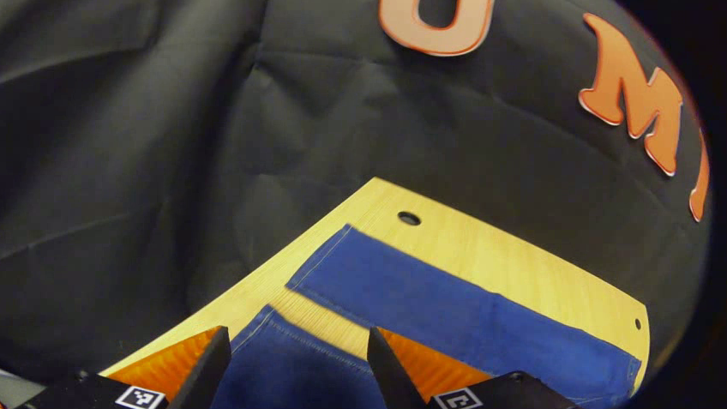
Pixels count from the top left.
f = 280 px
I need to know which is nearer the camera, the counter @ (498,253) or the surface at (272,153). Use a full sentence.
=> Comparing the counter @ (498,253) and the surface at (272,153), the smaller distance from the camera belongs to the counter @ (498,253).
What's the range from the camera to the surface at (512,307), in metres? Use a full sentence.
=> The z-distance from the camera to the surface at (512,307) is 0.487 metres.
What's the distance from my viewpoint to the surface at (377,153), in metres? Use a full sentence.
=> The surface at (377,153) lies at roughly 0.817 metres from the camera.
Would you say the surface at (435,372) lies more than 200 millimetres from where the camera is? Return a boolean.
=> false
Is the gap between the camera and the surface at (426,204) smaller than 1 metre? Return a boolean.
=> true
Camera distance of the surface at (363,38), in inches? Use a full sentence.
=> The surface at (363,38) appears at a camera distance of 24.7 inches.
